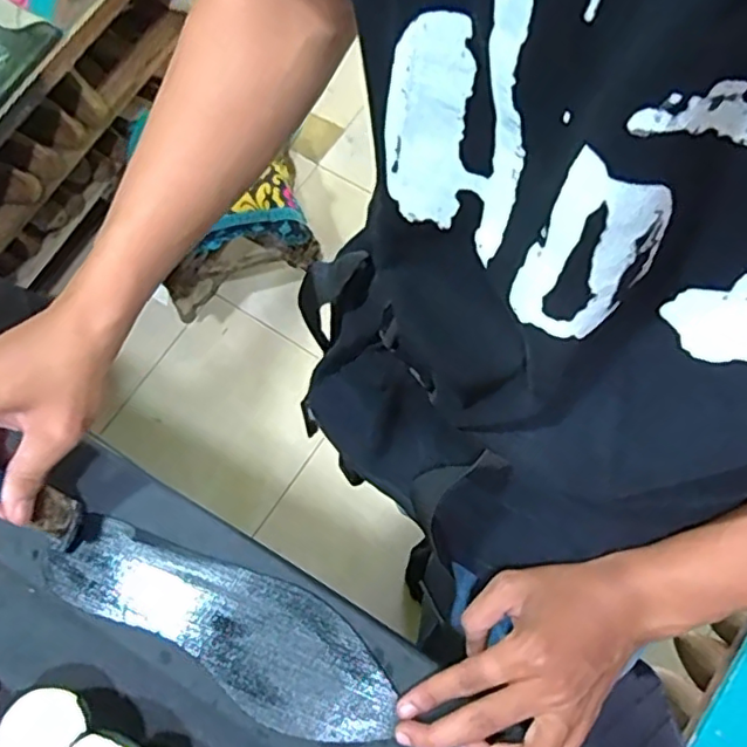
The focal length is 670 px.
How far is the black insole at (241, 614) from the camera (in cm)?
43.3
